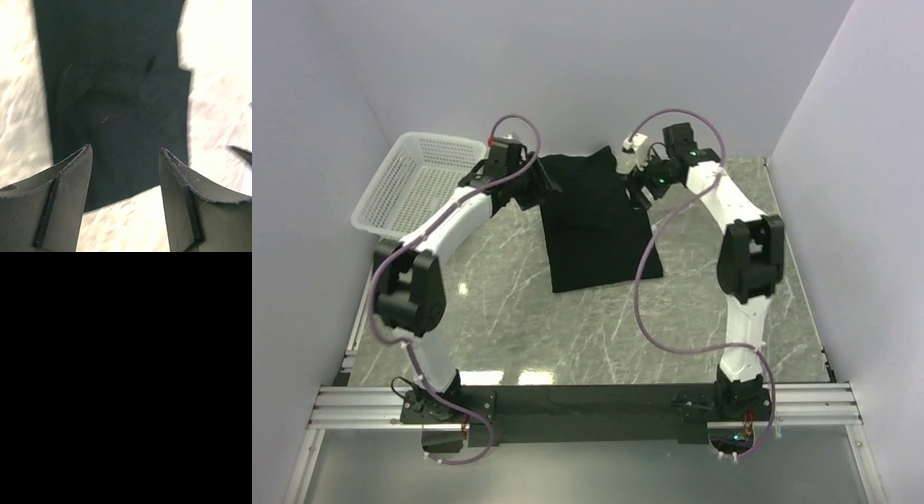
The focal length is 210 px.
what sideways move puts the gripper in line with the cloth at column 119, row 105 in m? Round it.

left 0.02

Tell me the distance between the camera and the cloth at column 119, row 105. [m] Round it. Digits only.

0.33

